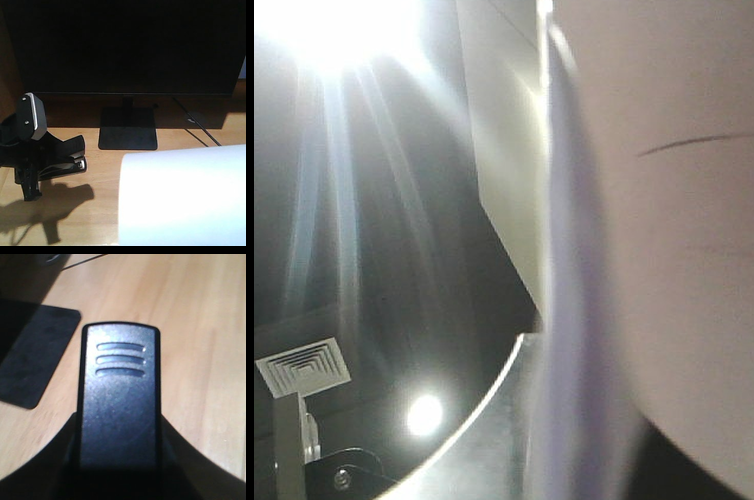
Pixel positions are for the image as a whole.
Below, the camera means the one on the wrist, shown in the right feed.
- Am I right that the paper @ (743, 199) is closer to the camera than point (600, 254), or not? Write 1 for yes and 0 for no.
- 1
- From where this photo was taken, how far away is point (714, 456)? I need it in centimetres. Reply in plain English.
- The camera sees point (714, 456) at a depth of 11.0 centimetres.
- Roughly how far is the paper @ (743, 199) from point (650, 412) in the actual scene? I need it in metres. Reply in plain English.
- The distance from the paper @ (743, 199) to point (650, 412) is 0.057 metres.
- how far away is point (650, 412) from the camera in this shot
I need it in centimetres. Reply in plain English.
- The depth of point (650, 412) is 12.8 centimetres.
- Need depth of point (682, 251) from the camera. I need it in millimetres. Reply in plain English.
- Point (682, 251) has a depth from the camera of 103 millimetres.
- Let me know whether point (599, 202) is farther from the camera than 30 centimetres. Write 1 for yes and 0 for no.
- 0
